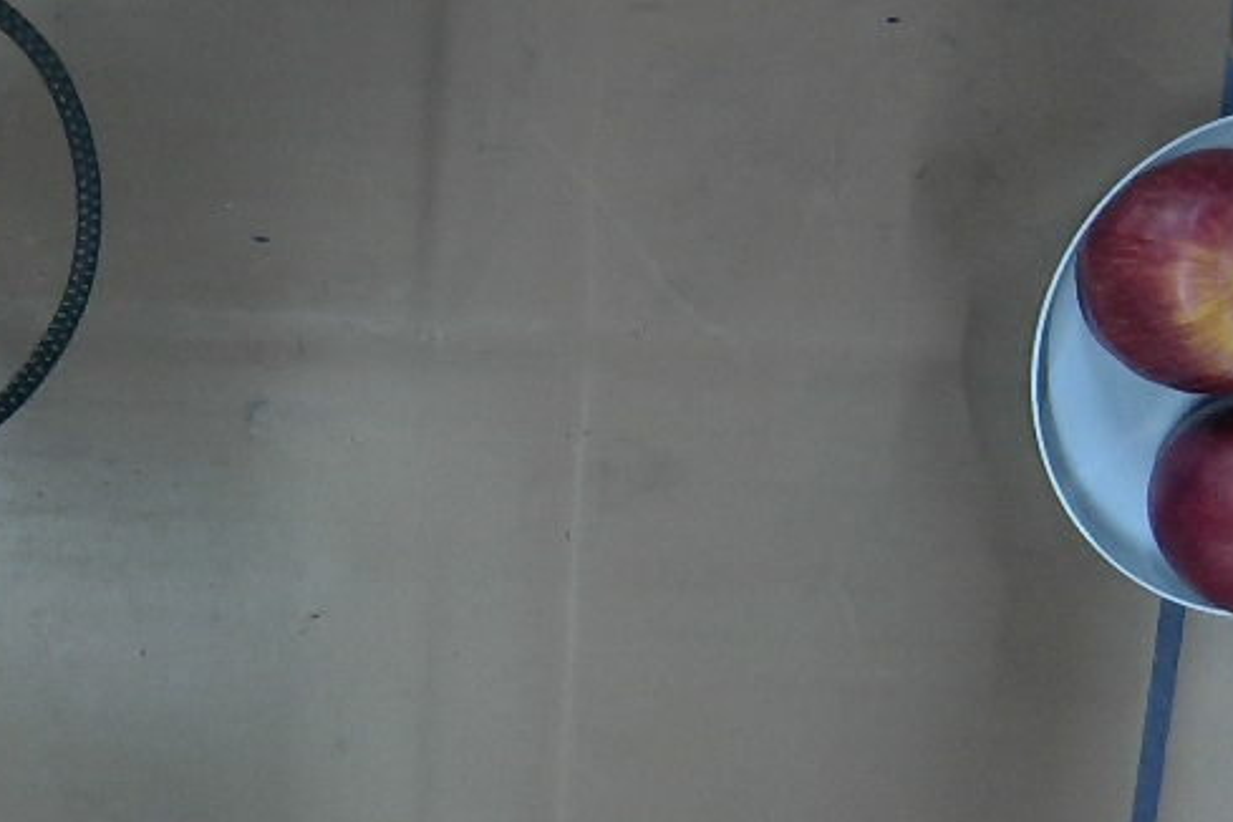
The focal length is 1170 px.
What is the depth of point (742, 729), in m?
0.453
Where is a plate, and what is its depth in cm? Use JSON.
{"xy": [1105, 417], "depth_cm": 43.0}
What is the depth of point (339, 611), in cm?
44.3
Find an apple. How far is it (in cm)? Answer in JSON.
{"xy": [1206, 271], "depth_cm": 36.1}
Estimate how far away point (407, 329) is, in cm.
42.8
